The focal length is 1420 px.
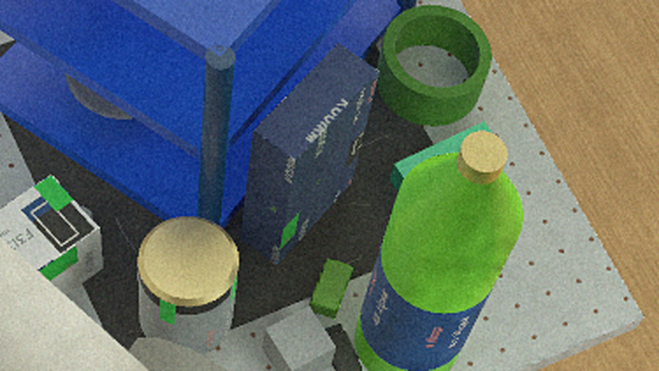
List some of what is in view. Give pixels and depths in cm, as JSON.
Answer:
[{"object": "plug", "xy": [343, 354], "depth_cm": 114.1}, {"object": "block", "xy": [331, 289], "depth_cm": 116.0}]

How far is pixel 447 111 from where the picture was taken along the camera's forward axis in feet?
4.09

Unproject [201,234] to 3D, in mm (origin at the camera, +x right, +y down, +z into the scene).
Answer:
(-96, 37, 1067)

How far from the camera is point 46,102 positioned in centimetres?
121.6

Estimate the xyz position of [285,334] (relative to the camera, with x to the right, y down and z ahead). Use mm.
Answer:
(-35, 117, 1112)

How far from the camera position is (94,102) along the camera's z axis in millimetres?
1210

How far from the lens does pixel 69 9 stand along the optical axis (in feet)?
3.61

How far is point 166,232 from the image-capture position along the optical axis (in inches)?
41.91

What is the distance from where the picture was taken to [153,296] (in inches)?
41.30

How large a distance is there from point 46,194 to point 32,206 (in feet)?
0.05

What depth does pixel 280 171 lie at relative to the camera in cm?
105.7

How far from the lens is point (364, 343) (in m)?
1.13
